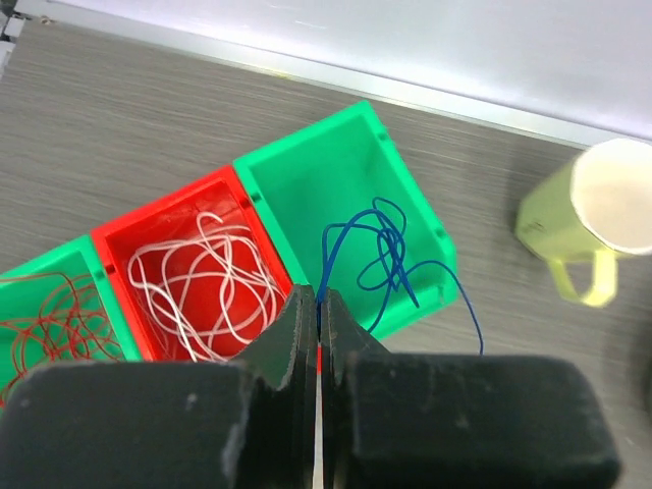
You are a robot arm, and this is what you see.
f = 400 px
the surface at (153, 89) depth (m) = 0.407
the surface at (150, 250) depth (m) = 0.346
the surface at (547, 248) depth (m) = 0.330
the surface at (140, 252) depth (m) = 0.339
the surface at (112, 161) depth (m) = 0.394
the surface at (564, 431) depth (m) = 0.031
